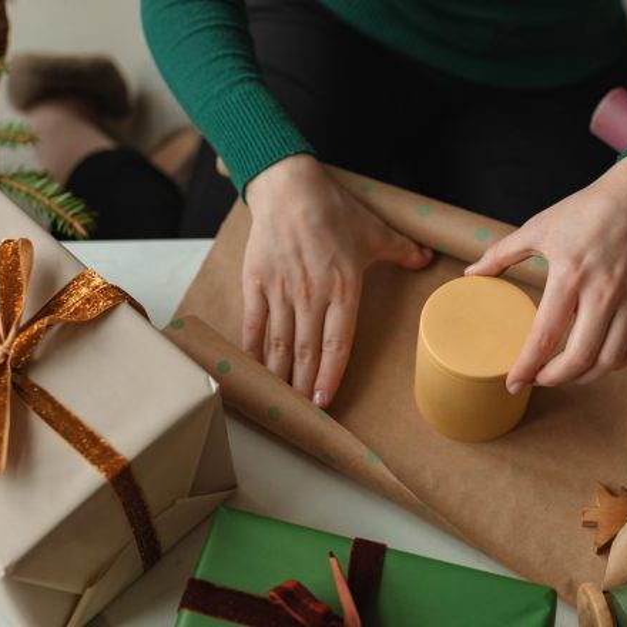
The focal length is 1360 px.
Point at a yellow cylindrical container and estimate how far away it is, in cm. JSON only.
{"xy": [472, 358], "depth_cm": 88.4}
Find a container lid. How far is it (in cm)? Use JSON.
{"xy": [476, 325], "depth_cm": 89.8}
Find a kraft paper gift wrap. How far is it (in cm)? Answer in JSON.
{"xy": [556, 422], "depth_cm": 96.8}
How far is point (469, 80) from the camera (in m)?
1.219
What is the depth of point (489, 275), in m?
0.942
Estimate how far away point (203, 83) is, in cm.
104.4
